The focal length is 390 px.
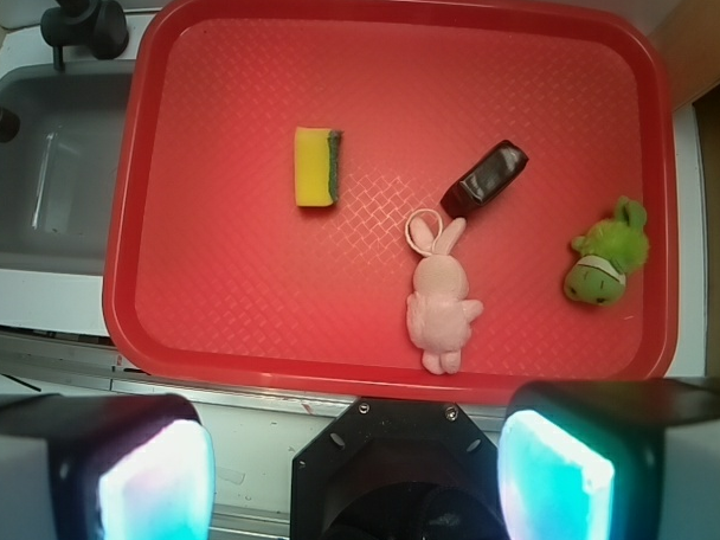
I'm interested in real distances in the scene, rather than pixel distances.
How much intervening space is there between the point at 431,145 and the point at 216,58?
18.7 cm

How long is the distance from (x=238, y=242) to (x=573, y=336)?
0.832 feet

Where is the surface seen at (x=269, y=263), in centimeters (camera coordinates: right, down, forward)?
(-6.6, -0.5, 28.5)

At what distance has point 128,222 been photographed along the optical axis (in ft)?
0.920

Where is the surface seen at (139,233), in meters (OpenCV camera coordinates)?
(-0.168, -0.028, 0.287)

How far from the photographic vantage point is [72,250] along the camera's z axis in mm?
314

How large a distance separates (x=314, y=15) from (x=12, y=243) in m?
0.327

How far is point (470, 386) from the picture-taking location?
0.259 metres

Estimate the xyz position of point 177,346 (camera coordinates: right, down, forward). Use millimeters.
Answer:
(-134, 56, 278)

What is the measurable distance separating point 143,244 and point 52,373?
12.9cm

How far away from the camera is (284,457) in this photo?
0.272 m

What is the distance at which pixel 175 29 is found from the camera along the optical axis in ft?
1.013

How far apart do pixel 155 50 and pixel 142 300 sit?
0.202 meters

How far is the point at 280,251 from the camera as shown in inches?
11.28

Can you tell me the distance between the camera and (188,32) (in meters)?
0.311

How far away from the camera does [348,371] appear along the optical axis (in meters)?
0.267

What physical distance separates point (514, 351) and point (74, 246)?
365mm

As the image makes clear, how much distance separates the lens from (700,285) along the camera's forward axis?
11.19 inches
